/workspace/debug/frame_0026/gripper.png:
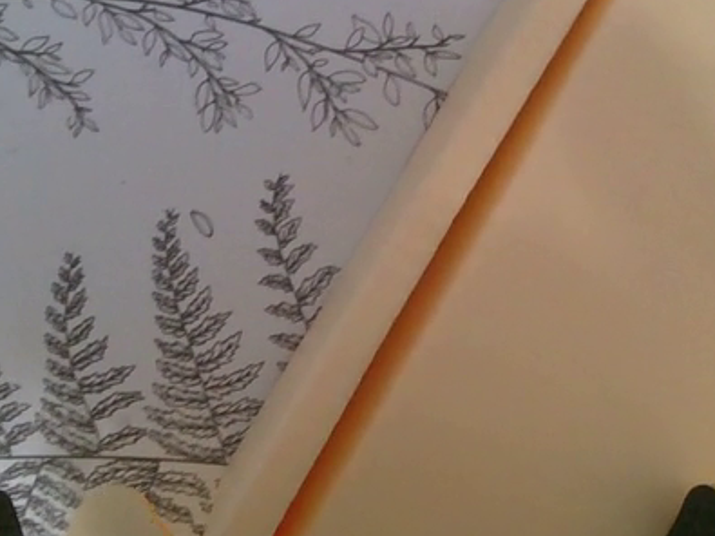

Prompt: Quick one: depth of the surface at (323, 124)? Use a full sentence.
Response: The range from the camera to the surface at (323, 124) is 0.12 meters.

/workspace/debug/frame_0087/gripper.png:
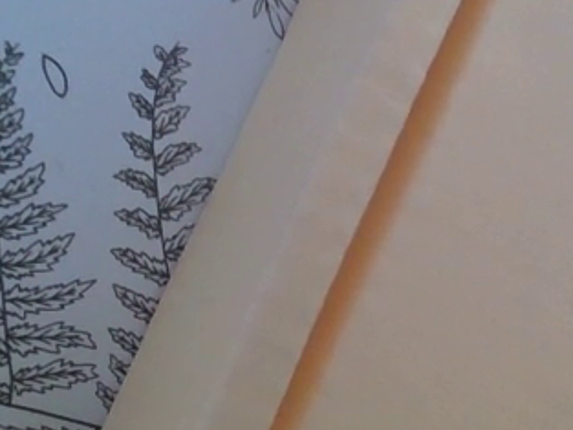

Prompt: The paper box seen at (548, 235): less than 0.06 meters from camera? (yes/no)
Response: No

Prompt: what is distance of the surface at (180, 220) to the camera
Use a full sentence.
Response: The surface at (180, 220) is at a depth of 0.10 meters.

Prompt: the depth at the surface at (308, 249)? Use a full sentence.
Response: The depth at the surface at (308, 249) is 0.07 meters.

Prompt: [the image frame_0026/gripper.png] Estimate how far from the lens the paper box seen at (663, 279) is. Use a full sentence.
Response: The distance between the lens and the paper box seen at (663, 279) is 0.11 meters.

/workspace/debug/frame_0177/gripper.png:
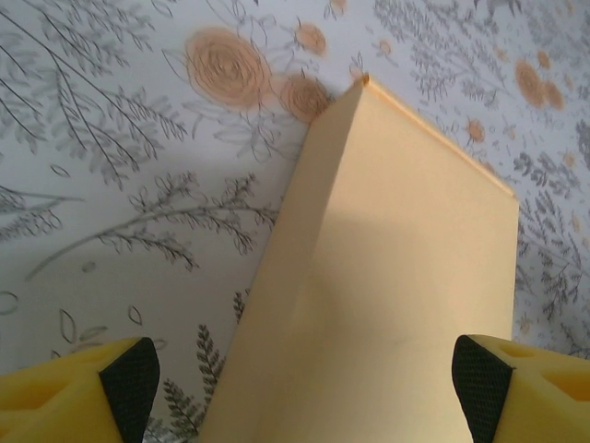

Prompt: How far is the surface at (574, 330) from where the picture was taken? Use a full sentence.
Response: The distance between the lens and the surface at (574, 330) is 0.26 meters.

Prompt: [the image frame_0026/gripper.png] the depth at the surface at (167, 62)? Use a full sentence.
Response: From the look of it, the surface at (167, 62) is 0.12 meters from the camera.

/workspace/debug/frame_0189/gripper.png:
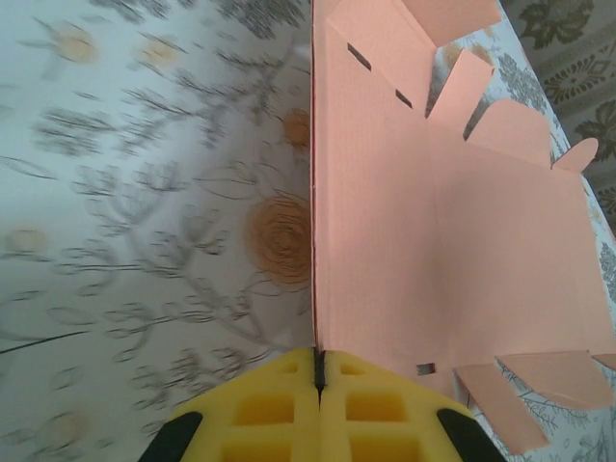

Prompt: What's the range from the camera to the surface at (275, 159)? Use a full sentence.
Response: Relative to the camera, the surface at (275, 159) sits at a depth of 0.17 meters.

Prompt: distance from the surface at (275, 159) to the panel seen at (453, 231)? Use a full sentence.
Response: The distance of the surface at (275, 159) from the panel seen at (453, 231) is about 0.11 meters.

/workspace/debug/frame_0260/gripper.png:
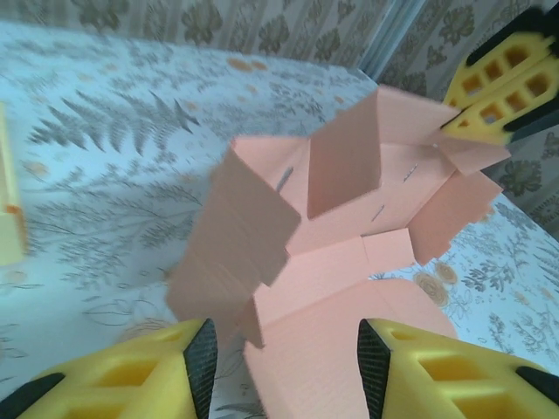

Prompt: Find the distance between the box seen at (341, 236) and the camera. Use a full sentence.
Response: The depth of the box seen at (341, 236) is 0.27 meters.

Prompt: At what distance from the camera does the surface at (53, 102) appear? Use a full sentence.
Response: The depth at the surface at (53, 102) is 0.30 meters.

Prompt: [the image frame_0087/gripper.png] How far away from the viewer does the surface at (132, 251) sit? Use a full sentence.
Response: The distance from the camera to the surface at (132, 251) is 0.10 meters.

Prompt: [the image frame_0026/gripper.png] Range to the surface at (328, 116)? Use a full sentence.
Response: From where the picture was taken, the surface at (328, 116) is about 0.12 meters away.

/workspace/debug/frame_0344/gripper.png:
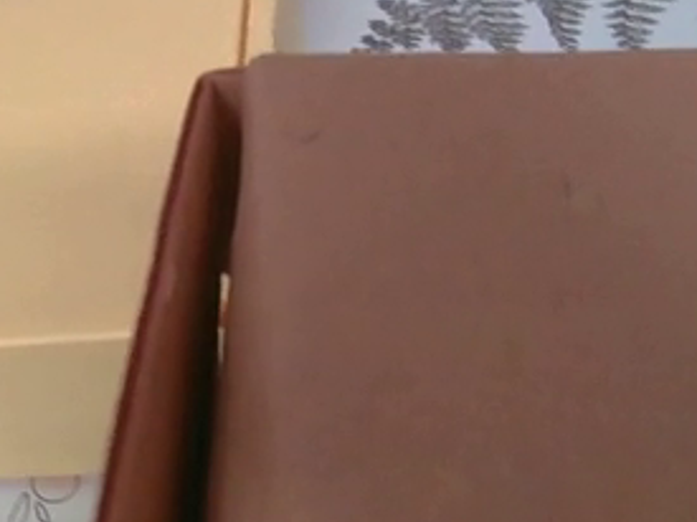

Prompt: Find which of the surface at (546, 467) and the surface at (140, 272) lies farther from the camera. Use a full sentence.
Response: Ranking the surface at (546, 467) and the surface at (140, 272) by depth, the farther comes out as the surface at (140, 272).

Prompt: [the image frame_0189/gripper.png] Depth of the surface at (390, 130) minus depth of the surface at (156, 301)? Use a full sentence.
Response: The depth of the surface at (390, 130) minus the depth of the surface at (156, 301) comes out to 0.06 meters.

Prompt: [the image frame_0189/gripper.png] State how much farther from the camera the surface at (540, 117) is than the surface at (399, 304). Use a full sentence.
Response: The depth gap between the surface at (399, 304) and the farther surface at (540, 117) is 0.12 meters.

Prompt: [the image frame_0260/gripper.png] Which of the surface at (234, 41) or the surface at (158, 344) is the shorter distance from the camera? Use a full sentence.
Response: Of the surface at (158, 344) and the surface at (234, 41), the one nearer the lens is the surface at (158, 344).

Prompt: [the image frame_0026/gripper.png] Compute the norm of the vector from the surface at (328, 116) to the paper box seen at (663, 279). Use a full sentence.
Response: From the surface at (328, 116) to the paper box seen at (663, 279) it is 0.06 meters.

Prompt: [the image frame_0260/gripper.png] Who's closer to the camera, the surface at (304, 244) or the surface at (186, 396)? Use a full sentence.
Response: Of the surface at (304, 244) and the surface at (186, 396), the lower depth value goes to the surface at (186, 396).

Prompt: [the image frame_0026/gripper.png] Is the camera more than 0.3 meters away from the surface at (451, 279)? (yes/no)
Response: No

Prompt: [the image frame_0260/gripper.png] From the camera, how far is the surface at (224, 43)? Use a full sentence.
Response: Seen from the camera, the surface at (224, 43) lies at a depth of 0.56 meters.

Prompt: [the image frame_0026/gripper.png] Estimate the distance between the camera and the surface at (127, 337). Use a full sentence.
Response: The surface at (127, 337) sits 0.12 meters from the camera.

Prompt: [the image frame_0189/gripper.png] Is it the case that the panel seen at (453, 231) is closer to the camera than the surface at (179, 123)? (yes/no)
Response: No

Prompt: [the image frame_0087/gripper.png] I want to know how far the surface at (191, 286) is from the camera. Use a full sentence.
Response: Relative to the camera, the surface at (191, 286) sits at a depth of 0.09 meters.

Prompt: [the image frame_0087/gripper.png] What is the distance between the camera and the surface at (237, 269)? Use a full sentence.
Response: The distance between the camera and the surface at (237, 269) comes out to 0.07 meters.

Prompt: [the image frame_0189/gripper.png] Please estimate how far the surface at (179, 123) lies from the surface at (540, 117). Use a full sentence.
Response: The actual distance between the surface at (179, 123) and the surface at (540, 117) is close to 0.27 meters.

